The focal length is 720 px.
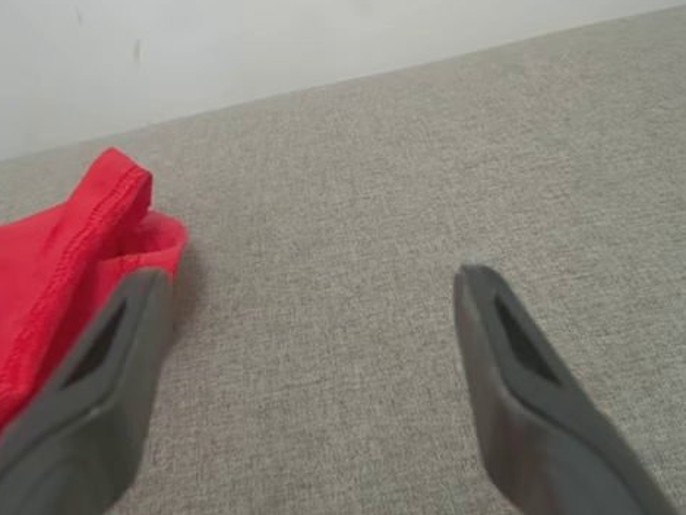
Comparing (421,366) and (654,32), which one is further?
(654,32)

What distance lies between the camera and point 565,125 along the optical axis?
29.8 cm

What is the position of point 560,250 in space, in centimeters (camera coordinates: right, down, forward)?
(7.0, -0.2, 23.3)

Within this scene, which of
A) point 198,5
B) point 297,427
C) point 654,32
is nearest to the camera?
point 297,427

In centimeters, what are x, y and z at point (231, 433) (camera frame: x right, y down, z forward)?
(-3.0, 4.8, 19.8)

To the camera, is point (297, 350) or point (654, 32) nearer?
point (297, 350)

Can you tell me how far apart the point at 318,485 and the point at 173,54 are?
1.340 feet

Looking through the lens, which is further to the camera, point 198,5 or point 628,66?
point 198,5

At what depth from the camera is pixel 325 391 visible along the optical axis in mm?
203

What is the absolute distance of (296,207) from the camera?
280 mm

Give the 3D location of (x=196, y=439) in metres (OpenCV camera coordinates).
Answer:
(-0.040, 0.050, 0.198)

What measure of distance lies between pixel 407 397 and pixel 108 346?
4.68 inches

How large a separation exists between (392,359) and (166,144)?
8.07 inches

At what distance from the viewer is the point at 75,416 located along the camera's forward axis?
80mm

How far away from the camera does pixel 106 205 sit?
245mm

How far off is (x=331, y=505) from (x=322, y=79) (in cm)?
40.7

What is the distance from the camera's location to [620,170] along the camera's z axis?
0.867 feet

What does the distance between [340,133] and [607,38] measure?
0.531 ft

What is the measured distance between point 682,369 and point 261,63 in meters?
0.405

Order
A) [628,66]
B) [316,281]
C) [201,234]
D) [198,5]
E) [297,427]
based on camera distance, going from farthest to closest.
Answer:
[198,5] → [628,66] → [201,234] → [316,281] → [297,427]

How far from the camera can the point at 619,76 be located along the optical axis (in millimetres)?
331

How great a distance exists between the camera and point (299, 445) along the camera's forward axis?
0.191 meters

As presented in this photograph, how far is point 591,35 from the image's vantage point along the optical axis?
38.7 cm
